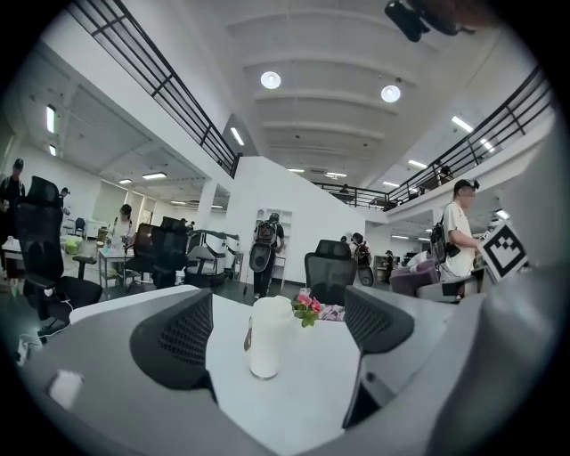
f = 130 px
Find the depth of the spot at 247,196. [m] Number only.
3.717
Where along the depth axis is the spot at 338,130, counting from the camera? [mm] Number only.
4902
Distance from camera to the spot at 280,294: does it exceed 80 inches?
Yes
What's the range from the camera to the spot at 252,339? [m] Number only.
0.224
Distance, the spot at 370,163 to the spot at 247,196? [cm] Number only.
651.1
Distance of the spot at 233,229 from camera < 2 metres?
No
